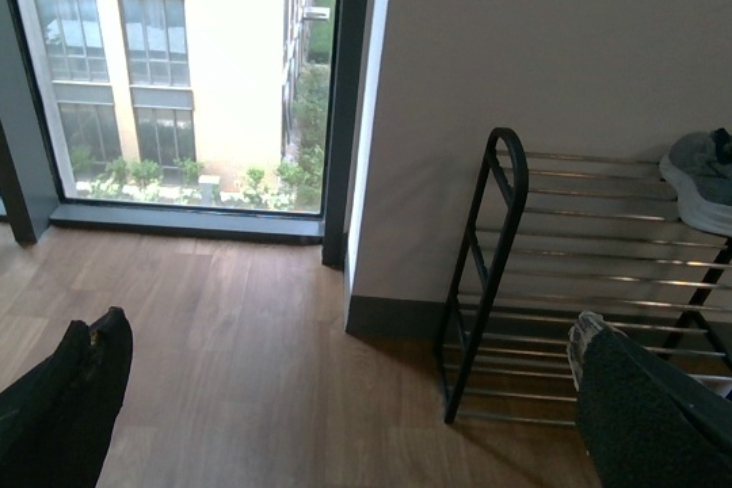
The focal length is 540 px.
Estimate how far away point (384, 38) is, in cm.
74.6
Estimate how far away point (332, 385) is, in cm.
97.5
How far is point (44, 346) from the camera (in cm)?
109.7
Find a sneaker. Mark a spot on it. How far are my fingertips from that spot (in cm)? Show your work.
Where the fingertips would meet: pixel (345, 327), depth ≈ 10.2 cm
Sneaker: pixel (697, 164), depth ≈ 69.2 cm
Ahead = object depth - fingertip depth = 69.2 - 10.2 = 59.0 cm
Right of the fingertips ≈ 50.8 cm
Down from the fingertips ≈ -8.4 cm
Total distance = √(ahead² + right² + down²) = √(59.0² + 50.8² + (-8.4)²) = 78.3 cm
